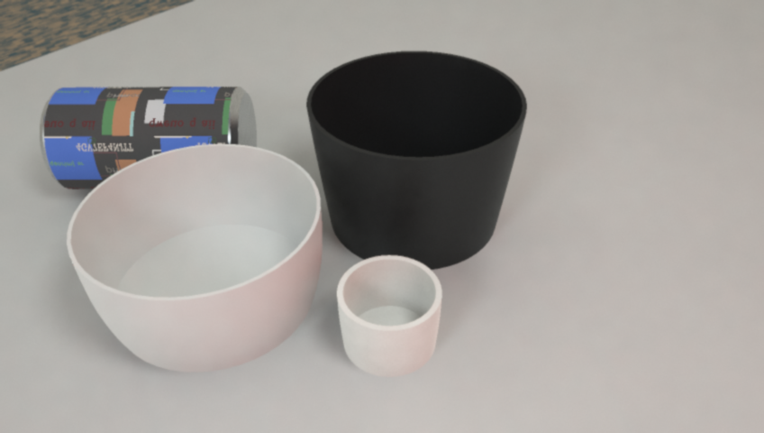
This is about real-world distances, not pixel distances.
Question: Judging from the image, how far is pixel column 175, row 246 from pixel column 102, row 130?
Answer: About 3.3 inches

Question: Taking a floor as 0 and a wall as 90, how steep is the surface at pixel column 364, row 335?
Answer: About 89 degrees

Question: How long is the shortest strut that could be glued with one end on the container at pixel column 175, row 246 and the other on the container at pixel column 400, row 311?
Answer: About 0.6 inches

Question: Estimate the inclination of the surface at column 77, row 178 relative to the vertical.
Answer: About 17 degrees

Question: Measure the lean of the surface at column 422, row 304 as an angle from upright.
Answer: About 3 degrees

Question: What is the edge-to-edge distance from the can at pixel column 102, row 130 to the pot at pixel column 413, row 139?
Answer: About 2.0 inches

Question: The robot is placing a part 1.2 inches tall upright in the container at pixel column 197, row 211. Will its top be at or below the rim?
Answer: Yes

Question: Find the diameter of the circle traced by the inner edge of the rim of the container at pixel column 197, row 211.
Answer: About 4.7 inches

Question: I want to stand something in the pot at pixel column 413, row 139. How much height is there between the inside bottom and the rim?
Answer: About 2.9 inches

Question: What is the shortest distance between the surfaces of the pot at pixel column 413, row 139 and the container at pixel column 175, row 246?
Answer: About 0.4 inches

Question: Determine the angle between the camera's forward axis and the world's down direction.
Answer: About 51 degrees

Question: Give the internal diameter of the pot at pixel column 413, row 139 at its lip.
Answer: About 4.6 inches

